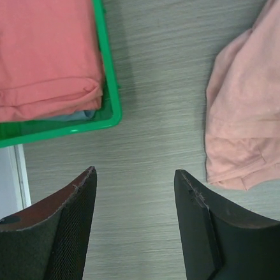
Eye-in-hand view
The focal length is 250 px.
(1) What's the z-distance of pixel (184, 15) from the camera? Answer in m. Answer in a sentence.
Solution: Along the camera's viewing axis, pixel (184, 15) is 0.394 metres out.
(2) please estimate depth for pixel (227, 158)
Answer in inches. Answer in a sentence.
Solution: Pixel (227, 158) sits 15.1 inches from the camera.
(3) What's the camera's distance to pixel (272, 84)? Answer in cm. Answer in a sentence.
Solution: From the viewpoint of this photo, pixel (272, 84) is 32.6 centimetres away.
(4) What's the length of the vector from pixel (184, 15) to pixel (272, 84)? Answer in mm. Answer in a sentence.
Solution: Between pixel (184, 15) and pixel (272, 84), the distance is 175 millimetres.
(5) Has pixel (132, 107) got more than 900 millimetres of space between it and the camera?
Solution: Nope
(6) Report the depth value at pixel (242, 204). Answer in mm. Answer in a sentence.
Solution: Pixel (242, 204) has a depth from the camera of 389 millimetres.
